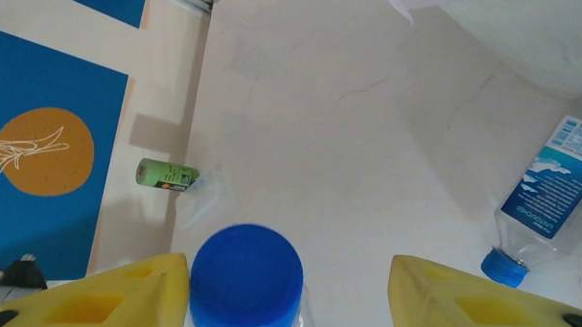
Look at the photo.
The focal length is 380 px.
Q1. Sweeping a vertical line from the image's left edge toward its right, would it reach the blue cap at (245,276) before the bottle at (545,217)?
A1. Yes

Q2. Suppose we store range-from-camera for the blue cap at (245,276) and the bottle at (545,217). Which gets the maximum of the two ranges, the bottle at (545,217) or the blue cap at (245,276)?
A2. The bottle

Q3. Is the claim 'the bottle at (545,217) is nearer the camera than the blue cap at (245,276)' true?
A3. No

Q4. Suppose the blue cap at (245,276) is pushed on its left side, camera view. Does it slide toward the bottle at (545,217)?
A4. Yes

